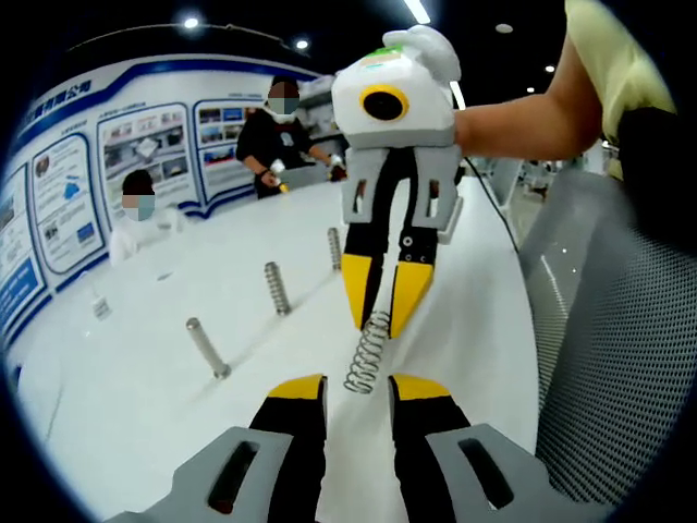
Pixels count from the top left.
closer to viewer pixel (254, 193) vs pixel (455, 339) = pixel (455, 339)
estimated depth of pixel (440, 235) (cm) = 13.1
additional distance pixel (223, 207) beyond pixel (288, 177) (cm) = 73.0
pixel (320, 394) or pixel (429, 298) farther away = pixel (429, 298)
distance from pixel (288, 177) to pixel (320, 394) (cm) = 148.6
